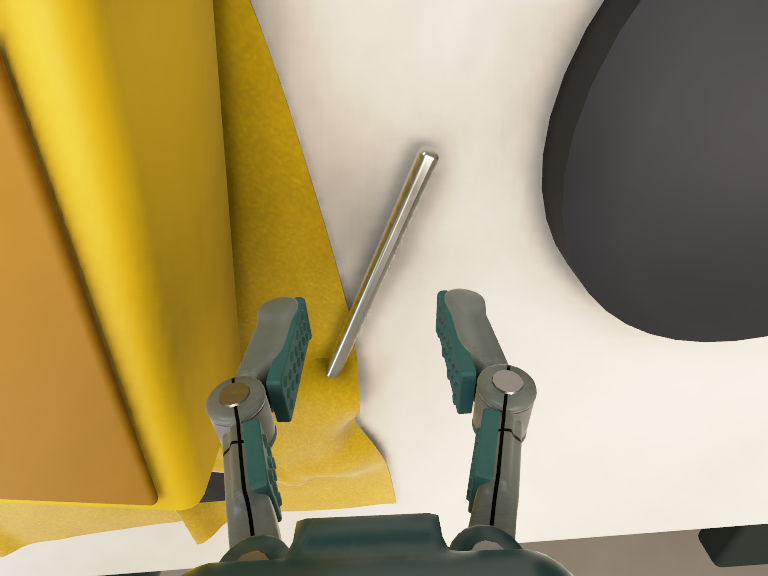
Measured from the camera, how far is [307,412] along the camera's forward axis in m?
0.214

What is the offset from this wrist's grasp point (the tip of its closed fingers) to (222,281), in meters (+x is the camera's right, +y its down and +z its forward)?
(-0.059, -0.016, 0.040)

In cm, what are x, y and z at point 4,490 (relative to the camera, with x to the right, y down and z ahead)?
(-13.0, 6.9, 14.1)

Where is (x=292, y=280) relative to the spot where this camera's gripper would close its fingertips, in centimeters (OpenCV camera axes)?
(-3.9, -1.7, 7.1)

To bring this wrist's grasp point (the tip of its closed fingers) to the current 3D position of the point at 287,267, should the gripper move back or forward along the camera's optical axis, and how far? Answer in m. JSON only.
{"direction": "forward", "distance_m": 0.067}

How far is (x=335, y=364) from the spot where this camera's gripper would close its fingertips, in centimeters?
9.1

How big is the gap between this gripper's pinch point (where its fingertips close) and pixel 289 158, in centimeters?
8.0

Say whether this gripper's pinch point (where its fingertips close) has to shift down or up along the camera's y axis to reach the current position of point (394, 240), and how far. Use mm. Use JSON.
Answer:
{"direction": "up", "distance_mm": 32}

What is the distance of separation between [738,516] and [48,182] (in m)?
0.480

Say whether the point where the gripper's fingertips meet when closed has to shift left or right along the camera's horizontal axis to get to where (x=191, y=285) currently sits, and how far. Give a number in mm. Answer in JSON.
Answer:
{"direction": "left", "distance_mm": 55}

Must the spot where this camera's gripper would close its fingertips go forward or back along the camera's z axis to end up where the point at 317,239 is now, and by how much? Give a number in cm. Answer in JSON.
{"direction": "forward", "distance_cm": 5.8}

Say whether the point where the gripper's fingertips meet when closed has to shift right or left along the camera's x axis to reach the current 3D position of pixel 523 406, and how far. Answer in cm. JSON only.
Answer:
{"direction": "right", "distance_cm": 3.3}

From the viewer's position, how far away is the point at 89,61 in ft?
0.231

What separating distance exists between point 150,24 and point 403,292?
0.452 ft

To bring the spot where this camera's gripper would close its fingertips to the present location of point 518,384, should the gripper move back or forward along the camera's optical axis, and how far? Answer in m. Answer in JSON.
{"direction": "back", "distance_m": 0.029}

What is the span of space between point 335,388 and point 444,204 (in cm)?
10.6

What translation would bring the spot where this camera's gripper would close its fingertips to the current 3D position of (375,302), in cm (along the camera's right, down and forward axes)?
(-0.1, -0.6, 8.1)

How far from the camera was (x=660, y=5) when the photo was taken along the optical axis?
0.112 meters

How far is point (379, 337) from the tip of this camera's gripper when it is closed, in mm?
95

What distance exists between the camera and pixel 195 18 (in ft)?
0.353
